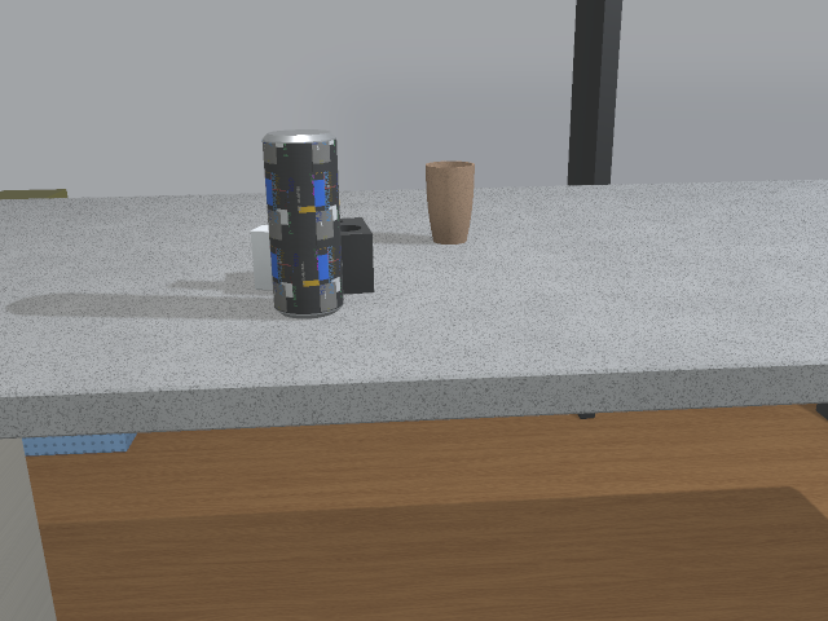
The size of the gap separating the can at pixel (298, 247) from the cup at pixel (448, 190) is 8.0 in.
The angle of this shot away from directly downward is 72°.
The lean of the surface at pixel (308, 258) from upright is 0°.
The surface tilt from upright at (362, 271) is 0°.
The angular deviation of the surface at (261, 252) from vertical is 0°.
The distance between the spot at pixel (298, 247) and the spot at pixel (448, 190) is 10.1 in.
